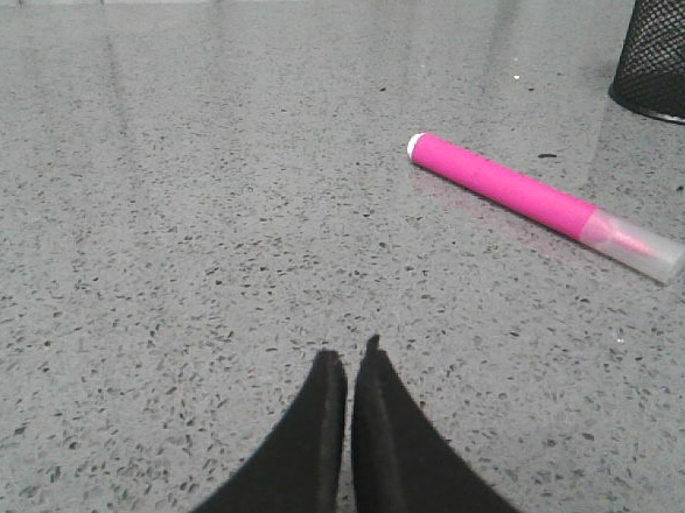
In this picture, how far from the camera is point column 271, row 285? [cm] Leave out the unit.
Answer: 21.4
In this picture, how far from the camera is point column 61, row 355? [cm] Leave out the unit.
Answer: 18.7
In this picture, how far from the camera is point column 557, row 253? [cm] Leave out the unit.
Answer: 23.0
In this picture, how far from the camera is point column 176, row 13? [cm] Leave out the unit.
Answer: 51.5
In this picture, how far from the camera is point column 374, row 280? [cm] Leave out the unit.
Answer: 21.5
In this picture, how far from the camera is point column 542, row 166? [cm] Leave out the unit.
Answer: 28.9
